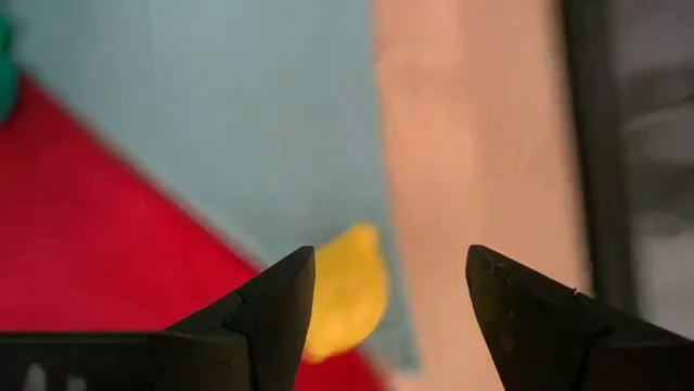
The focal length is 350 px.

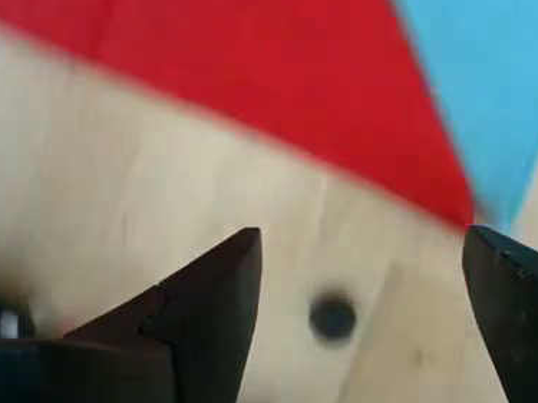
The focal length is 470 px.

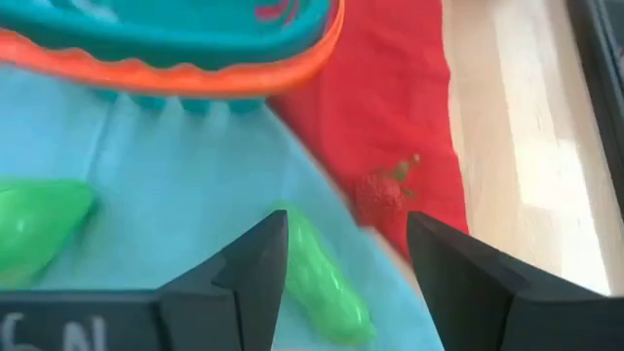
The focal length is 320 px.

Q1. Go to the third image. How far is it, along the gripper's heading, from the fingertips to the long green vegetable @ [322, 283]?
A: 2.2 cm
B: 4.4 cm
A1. B: 4.4 cm

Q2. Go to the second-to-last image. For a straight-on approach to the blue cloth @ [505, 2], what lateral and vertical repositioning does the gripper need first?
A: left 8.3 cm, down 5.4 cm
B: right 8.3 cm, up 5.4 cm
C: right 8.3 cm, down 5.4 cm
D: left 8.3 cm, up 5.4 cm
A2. B: right 8.3 cm, up 5.4 cm

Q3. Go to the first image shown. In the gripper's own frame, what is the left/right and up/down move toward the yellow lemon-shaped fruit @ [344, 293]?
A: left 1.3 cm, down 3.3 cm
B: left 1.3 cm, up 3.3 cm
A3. A: left 1.3 cm, down 3.3 cm

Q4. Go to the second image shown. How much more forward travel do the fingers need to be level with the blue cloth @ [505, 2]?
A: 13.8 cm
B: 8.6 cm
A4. A: 13.8 cm

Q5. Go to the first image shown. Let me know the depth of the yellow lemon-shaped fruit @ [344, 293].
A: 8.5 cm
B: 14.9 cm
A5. B: 14.9 cm

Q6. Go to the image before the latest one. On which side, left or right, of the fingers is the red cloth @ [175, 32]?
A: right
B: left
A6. B: left

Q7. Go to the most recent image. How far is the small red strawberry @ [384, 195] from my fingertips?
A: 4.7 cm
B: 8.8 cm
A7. B: 8.8 cm

